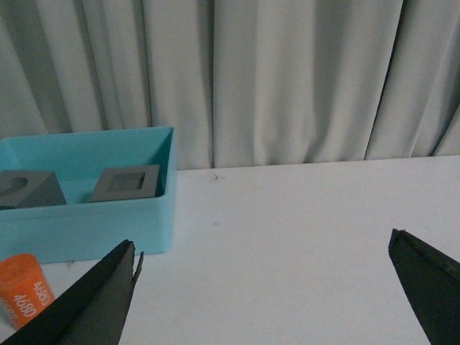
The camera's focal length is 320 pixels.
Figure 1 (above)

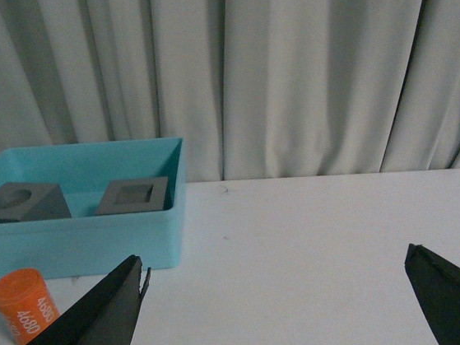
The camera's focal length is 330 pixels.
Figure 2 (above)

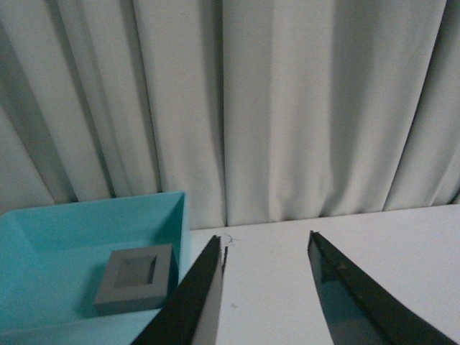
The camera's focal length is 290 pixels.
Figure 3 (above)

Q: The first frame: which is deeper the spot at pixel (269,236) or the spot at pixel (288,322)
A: spot at pixel (269,236)
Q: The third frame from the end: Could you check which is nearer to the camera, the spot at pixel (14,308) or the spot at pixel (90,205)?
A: spot at pixel (14,308)
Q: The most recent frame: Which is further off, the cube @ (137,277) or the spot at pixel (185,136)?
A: spot at pixel (185,136)
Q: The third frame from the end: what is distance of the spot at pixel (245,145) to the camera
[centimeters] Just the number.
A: 63.9
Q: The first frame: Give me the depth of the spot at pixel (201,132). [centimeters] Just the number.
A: 62.1
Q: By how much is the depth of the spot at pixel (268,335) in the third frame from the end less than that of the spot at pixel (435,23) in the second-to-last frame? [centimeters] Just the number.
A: 15.3
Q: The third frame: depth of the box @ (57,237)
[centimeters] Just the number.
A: 53.3
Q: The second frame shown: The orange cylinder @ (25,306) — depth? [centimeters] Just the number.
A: 32.7
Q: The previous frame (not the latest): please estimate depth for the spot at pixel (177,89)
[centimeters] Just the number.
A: 55.9
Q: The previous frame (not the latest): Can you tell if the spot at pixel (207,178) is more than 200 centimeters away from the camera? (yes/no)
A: no
